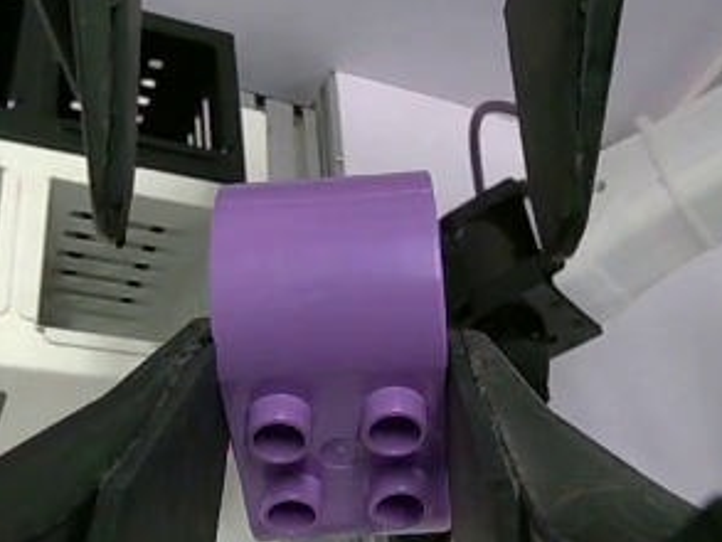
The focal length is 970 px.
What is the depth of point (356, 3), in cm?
69.5
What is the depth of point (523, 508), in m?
0.08
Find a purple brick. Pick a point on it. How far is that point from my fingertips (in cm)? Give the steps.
Where the fingertips would meet: pixel (338, 347), depth: about 14.9 cm
Purple brick: pixel (328, 301), depth: about 13.1 cm
Forward = object depth - fingertip depth = 13.1 - 14.9 = -1.8 cm
Right of the fingertips: about -0.1 cm
Down from the fingertips: about -0.8 cm
Total distance = sqrt(forward^2 + right^2 + down^2) = sqrt((-1.8)^2 + (-0.1)^2 + (-0.8)^2) = 2.0 cm
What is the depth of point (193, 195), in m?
0.41
